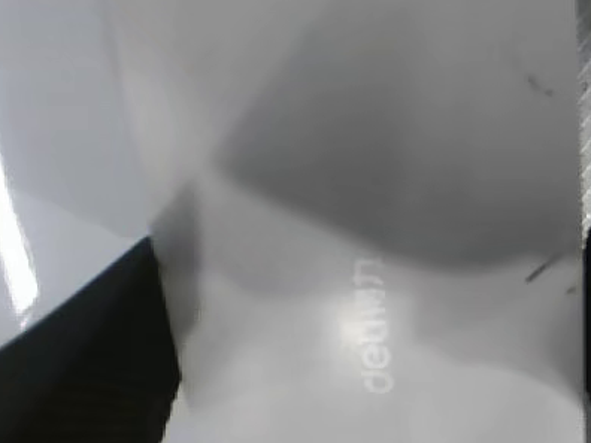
Q: in the gripper's own frame, how should the end effector translate to align with the eraser at (354, 170)?
Left: 0.004 metres, up: 0.026 metres

